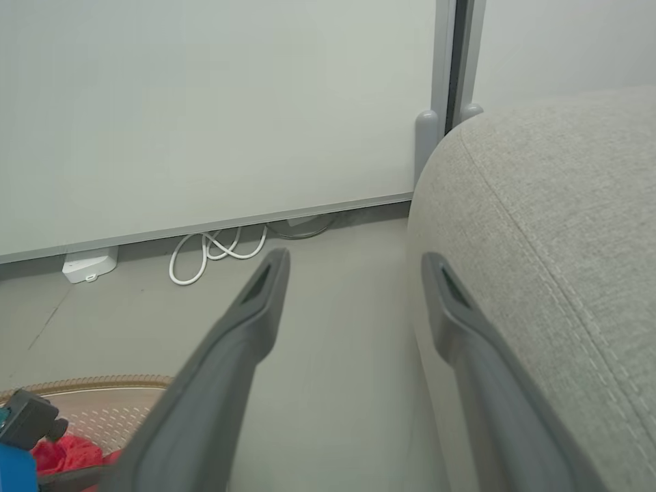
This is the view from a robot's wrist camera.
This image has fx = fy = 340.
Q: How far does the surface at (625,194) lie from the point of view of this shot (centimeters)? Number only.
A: 16.3
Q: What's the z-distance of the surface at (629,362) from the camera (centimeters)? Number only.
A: 11.6
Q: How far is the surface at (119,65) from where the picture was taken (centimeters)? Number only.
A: 48.4
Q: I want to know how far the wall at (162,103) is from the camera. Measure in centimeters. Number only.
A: 52.3
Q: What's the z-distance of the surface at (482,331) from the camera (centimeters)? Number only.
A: 7.2
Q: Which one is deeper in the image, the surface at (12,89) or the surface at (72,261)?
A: surface at (72,261)
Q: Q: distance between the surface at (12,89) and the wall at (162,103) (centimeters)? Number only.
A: 20.7
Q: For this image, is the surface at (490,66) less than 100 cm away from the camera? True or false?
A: True
